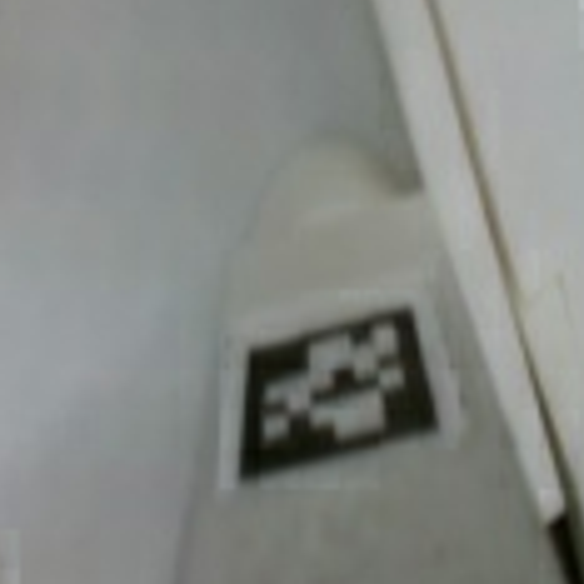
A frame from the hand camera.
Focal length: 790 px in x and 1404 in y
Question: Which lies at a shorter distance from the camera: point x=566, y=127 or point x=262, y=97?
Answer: Point x=566, y=127

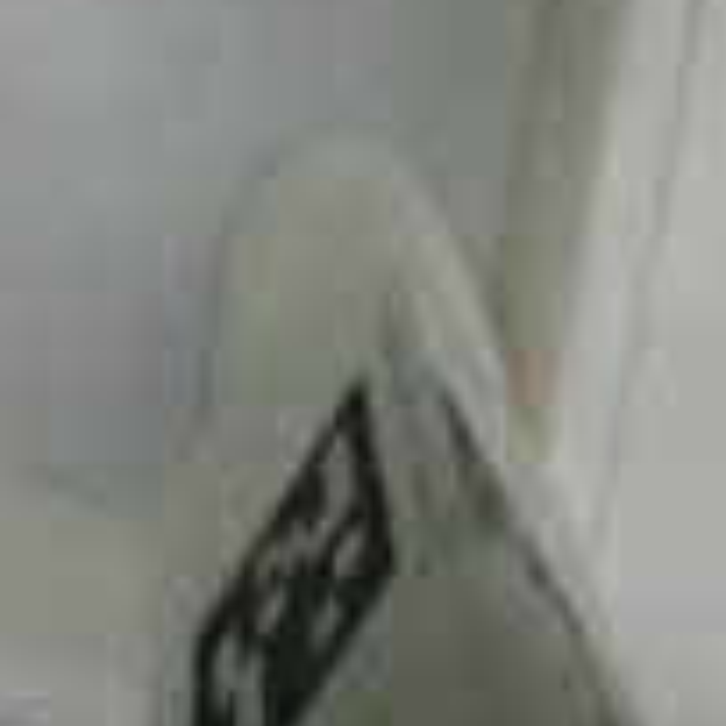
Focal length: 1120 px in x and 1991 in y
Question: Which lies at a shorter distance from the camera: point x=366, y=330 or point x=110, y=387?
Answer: Point x=366, y=330

